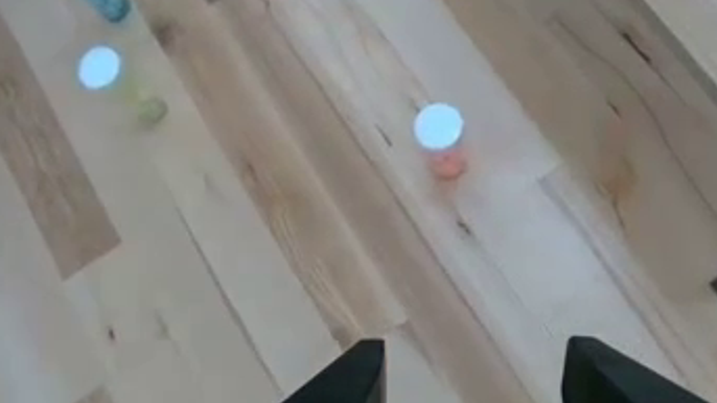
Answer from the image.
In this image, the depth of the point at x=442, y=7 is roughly 45.6cm.
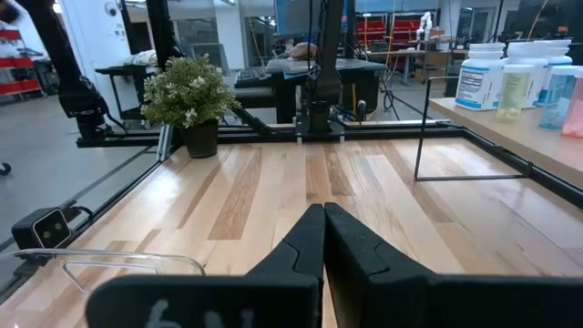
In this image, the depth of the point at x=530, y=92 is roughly 38.6cm.
